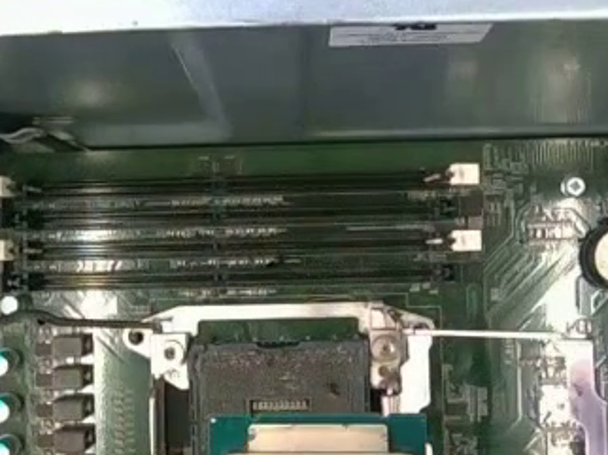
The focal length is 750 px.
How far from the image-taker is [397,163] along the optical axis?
25.1cm

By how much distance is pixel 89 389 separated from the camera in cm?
24.7

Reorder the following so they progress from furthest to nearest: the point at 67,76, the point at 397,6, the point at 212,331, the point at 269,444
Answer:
the point at 212,331, the point at 67,76, the point at 269,444, the point at 397,6

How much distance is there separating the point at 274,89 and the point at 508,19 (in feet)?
0.283

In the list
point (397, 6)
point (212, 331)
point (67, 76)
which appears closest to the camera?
point (397, 6)

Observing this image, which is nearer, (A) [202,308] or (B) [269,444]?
(B) [269,444]

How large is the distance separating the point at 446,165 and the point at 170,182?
3.62 inches

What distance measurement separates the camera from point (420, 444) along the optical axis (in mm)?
159

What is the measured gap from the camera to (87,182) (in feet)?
0.820

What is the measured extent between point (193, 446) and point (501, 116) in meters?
0.144

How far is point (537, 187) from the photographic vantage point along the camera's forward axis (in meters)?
0.255

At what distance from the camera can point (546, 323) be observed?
0.252 meters

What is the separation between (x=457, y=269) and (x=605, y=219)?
0.053 m

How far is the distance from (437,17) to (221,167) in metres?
0.155

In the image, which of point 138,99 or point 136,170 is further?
point 136,170

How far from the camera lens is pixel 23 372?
0.247 metres

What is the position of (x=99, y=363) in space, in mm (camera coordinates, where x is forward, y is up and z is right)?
(247, -46, -69)

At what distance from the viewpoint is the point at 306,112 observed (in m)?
0.212

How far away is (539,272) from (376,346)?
0.198 feet

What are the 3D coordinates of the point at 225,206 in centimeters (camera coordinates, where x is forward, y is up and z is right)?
(25.0, 0.7, -2.6)

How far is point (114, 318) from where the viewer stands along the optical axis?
0.815 feet

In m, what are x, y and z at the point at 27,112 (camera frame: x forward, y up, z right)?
(0.226, 0.035, -0.085)
